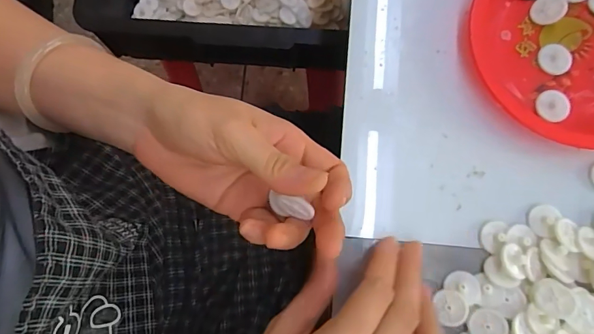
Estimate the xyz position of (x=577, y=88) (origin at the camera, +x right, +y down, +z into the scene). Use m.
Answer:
(0.195, -0.055, 0.297)

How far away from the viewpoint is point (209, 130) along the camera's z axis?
0.717ft

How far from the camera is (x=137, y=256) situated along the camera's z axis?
12.13 inches

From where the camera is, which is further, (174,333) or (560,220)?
(174,333)

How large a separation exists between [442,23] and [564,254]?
0.577ft

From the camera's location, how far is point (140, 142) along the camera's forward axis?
249 millimetres

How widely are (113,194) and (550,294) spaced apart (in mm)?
294

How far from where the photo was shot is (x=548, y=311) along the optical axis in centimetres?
24.7

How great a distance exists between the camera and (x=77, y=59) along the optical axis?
10.55 inches

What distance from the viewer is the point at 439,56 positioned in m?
0.305

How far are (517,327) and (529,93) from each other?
15.6 cm

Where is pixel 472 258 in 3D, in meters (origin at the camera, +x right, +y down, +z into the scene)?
(0.113, 0.059, 0.274)

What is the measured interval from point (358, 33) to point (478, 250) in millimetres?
171

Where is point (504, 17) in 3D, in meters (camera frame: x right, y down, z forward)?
(0.150, -0.108, 0.308)

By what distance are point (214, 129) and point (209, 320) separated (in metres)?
0.233

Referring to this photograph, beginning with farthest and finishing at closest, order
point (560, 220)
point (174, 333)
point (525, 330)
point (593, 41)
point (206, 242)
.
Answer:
point (206, 242) → point (174, 333) → point (593, 41) → point (560, 220) → point (525, 330)

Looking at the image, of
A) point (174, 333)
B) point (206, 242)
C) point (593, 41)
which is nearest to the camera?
point (593, 41)

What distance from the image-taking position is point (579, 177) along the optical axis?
284 millimetres

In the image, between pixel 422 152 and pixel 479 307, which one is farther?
pixel 422 152

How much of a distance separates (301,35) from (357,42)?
0.117 metres

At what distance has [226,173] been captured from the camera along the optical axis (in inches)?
9.87

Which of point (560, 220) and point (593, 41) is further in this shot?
point (593, 41)

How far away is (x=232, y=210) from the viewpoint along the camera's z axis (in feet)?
0.845
